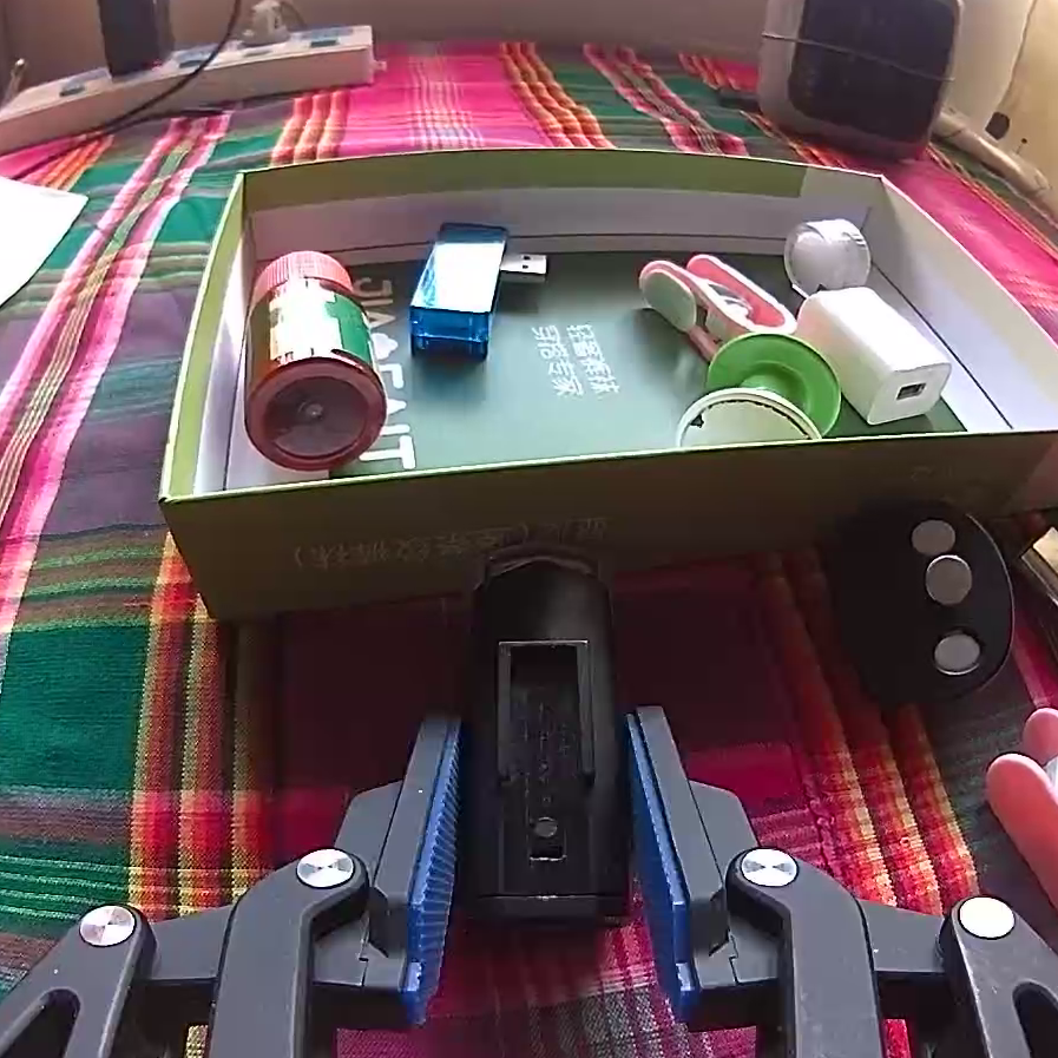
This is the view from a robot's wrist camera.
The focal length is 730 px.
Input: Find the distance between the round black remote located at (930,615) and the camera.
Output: Its depth is about 13.6 centimetres.
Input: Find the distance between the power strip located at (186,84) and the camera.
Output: Its depth is about 33.2 centimetres.
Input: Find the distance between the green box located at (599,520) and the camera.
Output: Its depth is about 13.7 centimetres.
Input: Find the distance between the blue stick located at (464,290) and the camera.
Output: Its depth is about 18.9 centimetres.
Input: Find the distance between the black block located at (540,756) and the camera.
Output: Its depth is about 10.6 centimetres.
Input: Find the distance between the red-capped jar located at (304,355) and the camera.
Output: Its depth is about 14.1 centimetres.
